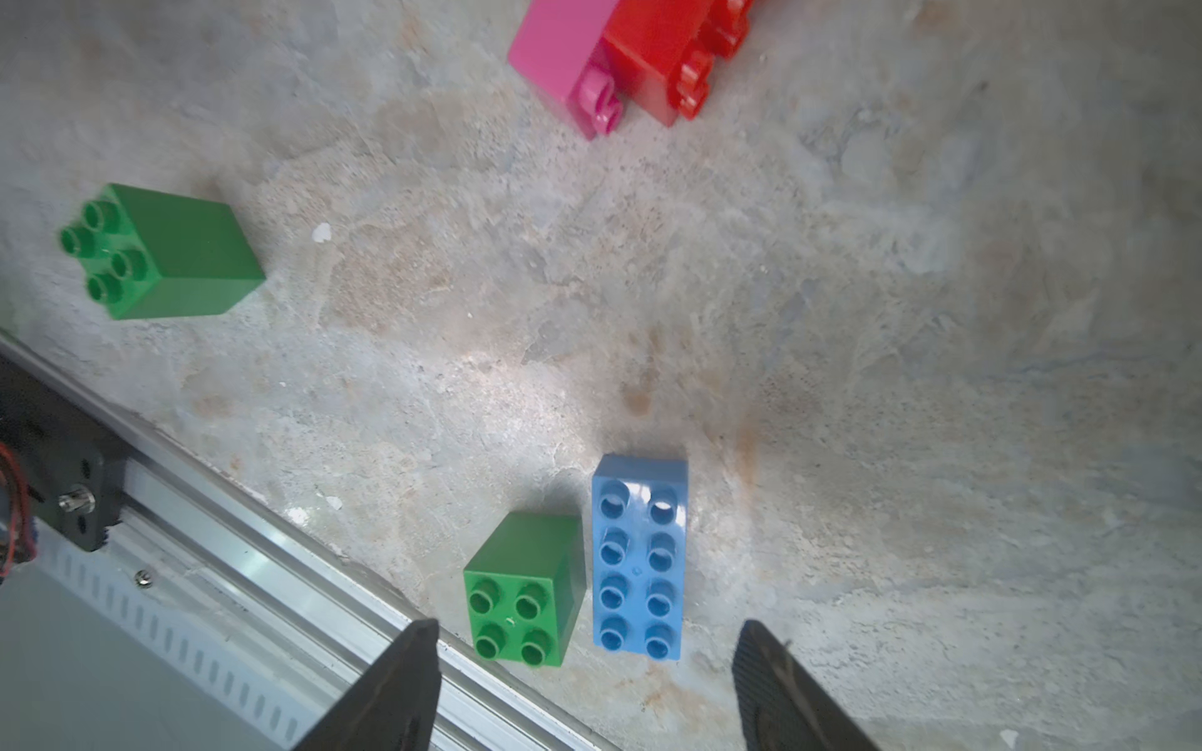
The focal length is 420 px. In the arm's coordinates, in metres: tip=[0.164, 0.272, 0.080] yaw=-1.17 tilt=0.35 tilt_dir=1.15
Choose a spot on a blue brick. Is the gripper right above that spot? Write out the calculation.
Blue brick: at (640, 560)
Where the gripper would land: (623, 526)
Offset right in the image ≈ 0.006 m
Offset up in the image ≈ -0.011 m
Image right, in the arm's axes = (cos(yaw), sin(yaw)) = (cos(-1.17), sin(-1.17)) = (0.390, -0.921)
Image up, in the arm's axes = (-sin(yaw), cos(yaw)) = (0.921, 0.390)
Move = offset right * image right + offset up * image up = 0.006 * (0.390, -0.921) + (-0.011) * (0.921, 0.390) = (-0.008, -0.010) m
Goal = tip + move = (0.164, 0.272) + (-0.008, -0.010) = (0.156, 0.262) m
Distance to move = sqrt((-0.008)^2 + (-0.010)^2) = 0.013 m
Lined up (within 0.02 m)? 0.013 < 0.02, so yes
